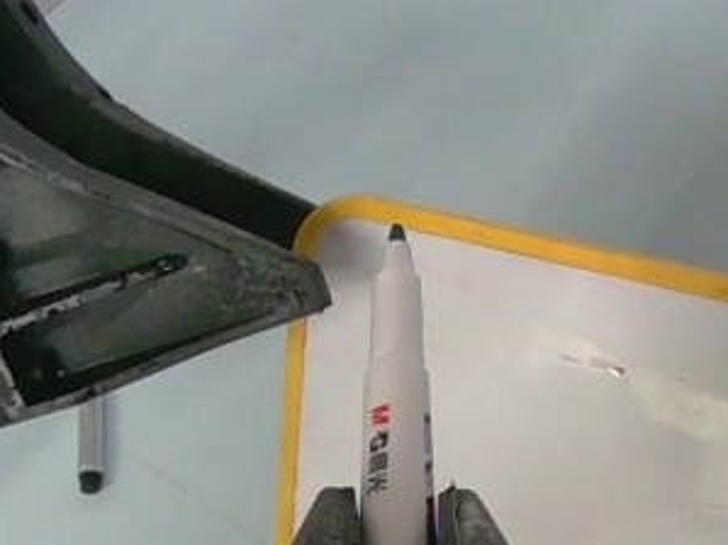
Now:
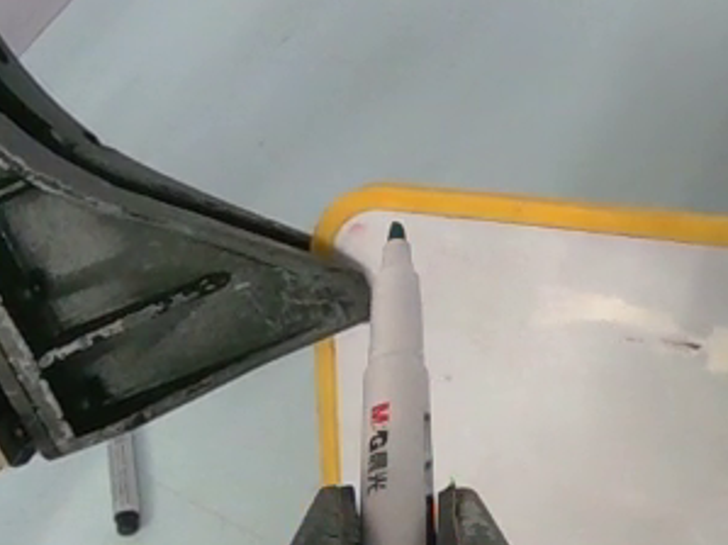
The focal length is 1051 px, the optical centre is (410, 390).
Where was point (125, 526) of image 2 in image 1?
[88, 485]
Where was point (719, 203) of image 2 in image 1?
[677, 242]
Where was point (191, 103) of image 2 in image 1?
[193, 91]
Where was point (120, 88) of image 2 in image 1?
[127, 69]
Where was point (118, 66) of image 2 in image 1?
[126, 47]
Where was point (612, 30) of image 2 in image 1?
[597, 69]
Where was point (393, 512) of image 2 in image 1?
on the gripper
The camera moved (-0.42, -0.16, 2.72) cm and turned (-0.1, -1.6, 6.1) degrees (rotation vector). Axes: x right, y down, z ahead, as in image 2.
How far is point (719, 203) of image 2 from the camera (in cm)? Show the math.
In image 1: (677, 242)
Lens distortion: small
Without the rotation = (677, 242) rotated by (0.1, 1.6, -6.1) degrees = (691, 210)
Disparity in x = 691 - 719 = -28 px
Pixels from centre = 691 - 410 = 281 px
Depth = (focal length × move right - pixels from centre × move ahead) / disparity = (1051 × (-0.42) - 281 × 2.72) / (-28) = (-441.42 - 764.32) / (-28) = -1205.74 / (-28) = 43.1 cm
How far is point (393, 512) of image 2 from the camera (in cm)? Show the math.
In image 1: it moves with the camera, so can't triangulate
Estimated depth ≈ 12.5 cm
